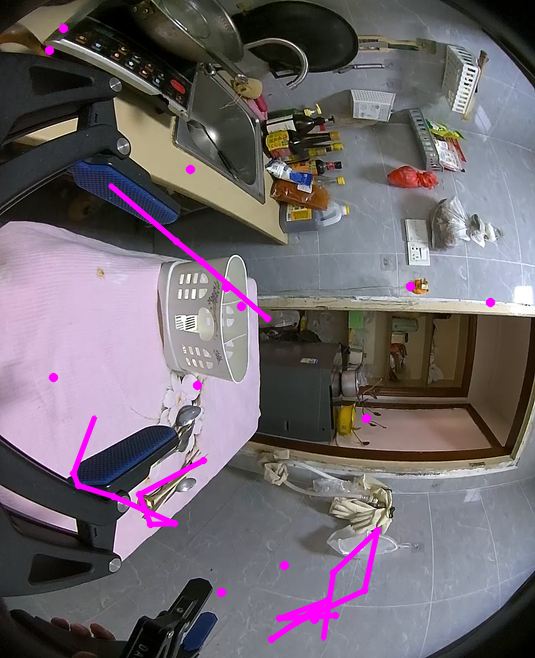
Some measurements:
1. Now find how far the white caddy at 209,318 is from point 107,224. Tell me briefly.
Looks like 100.6 cm.
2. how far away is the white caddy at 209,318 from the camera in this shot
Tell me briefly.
Its depth is about 34.5 cm.
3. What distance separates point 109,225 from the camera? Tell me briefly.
It's about 100.7 cm away.
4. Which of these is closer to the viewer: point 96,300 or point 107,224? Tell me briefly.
I'd say point 96,300.
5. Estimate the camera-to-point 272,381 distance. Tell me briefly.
Close to 144.6 cm.
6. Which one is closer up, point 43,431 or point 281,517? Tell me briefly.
Point 43,431 is in front.
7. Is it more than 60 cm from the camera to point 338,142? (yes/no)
Yes
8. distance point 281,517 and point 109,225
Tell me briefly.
It's about 149.6 cm.
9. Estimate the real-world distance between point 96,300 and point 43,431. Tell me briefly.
My estimate is 18.2 cm.
